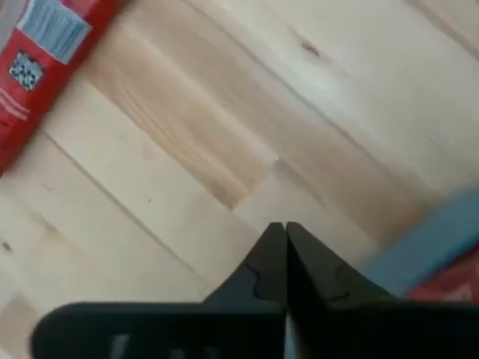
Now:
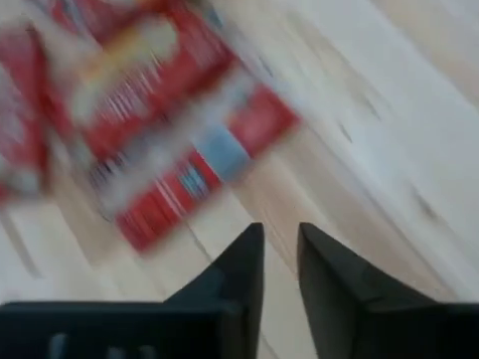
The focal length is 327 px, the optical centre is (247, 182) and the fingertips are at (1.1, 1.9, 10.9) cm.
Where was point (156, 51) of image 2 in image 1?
out of view
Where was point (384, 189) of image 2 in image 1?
[252, 28]
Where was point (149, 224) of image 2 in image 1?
out of view
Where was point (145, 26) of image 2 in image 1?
out of view
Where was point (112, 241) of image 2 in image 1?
out of view
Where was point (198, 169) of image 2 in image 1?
[30, 56]
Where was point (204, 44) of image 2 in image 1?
out of view
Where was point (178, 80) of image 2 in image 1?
out of view
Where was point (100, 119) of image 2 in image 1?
out of view
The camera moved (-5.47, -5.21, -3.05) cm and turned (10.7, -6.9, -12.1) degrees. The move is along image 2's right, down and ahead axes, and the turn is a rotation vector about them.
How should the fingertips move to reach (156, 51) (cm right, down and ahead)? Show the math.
In image 1: out of view, so can't triangulate
Estimated depth ≈ 28.3 cm
Right of the camera = (x - centre x) * depth / focal length = (156 - 247) * 28.3 / 327 = -7.9 cm
Down from the camera = (y - centre y) * depth / focal length = (51 - 182) * 28.3 / 327 = -11.3 cm
Offset = (right, down, depth) - fingertips = (-7.9, -11.3, 28.3) - (1.1, 1.9, 10.9) = (-9.0, -13.2, 17.4) cm
Would the fingertips close on that exact spot? no
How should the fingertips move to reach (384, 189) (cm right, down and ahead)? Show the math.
In image 1: (252, 28)
Lens distortion: small
Without the rotation = (252, 28) rotated by (-10.7, 6.9, 12.1) degrees = (314, 104)
Disparity in y = 104 - 189 = -85 px
Pixels from centre = 104 - 182 = -78 px
Depth = (focal length * move down - pixels from centre * move ahead) / disparity = (327 * (-5.21) - (-78) * (-3.05)) / (-85) = (-1703.67 - 237.9) / (-85) = -1941.57 / (-85) = 22.8 cm
Right of the camera = (x - centre x) * depth / focal length = (384 - 247) * 22.8 / 327 = 9.6 cm
Down from the camera = (y - centre y) * depth / focal length = (189 - 182) * 22.8 / 327 = 0.5 cm
Offset = (right, down, depth) - fingertips = (9.6, 0.5, 22.8) - (1.1, 1.9, 10.9) = (8.5, -1.4, 11.9) cm
Would the fingertips close on that exact spot? no
